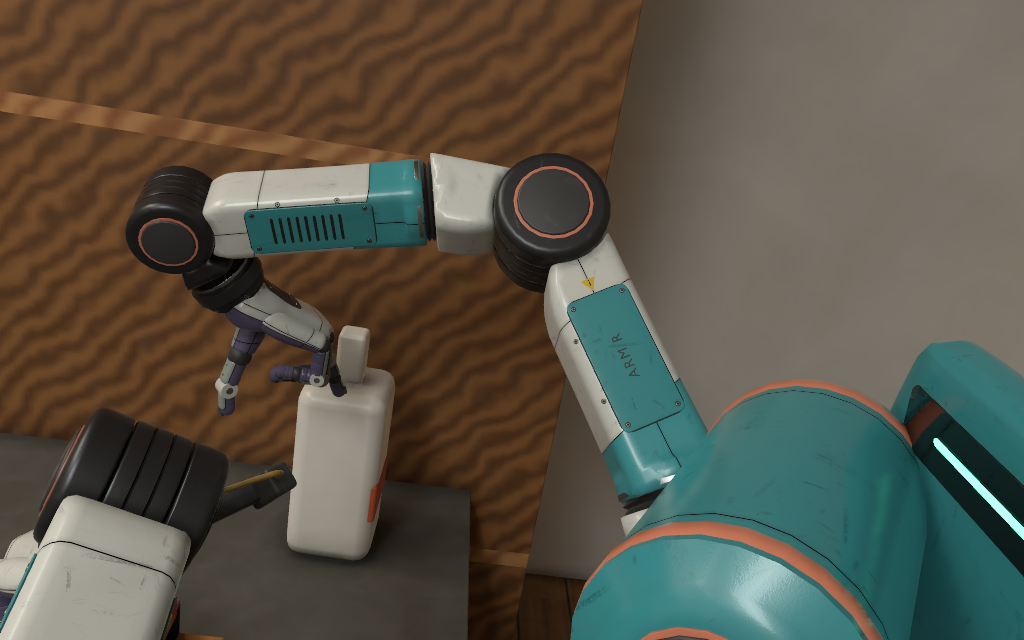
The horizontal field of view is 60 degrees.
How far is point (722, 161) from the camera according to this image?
6.189ft

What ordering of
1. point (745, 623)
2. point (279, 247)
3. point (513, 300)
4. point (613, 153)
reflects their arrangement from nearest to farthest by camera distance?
point (745, 623), point (279, 247), point (513, 300), point (613, 153)

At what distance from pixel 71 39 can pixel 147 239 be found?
17.11 inches

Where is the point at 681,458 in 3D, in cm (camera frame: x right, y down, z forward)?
(12.7, 10.4, 66.7)

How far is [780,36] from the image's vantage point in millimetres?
1796

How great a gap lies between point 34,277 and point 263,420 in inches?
13.17

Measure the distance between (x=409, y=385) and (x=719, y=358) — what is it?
1068 millimetres

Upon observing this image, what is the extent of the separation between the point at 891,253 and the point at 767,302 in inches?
11.37

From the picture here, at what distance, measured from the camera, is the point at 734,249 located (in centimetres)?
195.9

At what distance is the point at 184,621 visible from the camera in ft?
3.041

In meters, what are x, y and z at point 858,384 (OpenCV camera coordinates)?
(0.816, 0.152, 2.092)

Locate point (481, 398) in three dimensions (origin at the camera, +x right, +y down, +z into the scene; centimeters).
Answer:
(-4.1, 10.6, 119.5)

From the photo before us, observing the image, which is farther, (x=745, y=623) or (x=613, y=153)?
(x=613, y=153)

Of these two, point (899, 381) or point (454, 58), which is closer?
point (454, 58)

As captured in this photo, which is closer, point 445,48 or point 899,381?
point 445,48

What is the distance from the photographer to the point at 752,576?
33.4cm

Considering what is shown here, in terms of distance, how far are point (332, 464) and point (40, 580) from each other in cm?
65.1

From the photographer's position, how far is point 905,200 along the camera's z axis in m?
1.931

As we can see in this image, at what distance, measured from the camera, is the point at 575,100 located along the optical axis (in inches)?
41.49

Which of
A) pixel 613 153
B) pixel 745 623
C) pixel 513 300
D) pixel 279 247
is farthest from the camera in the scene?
pixel 613 153

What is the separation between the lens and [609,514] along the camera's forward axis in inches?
86.74

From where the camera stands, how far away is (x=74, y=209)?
3.553ft

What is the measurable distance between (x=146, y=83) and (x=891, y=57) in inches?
57.45
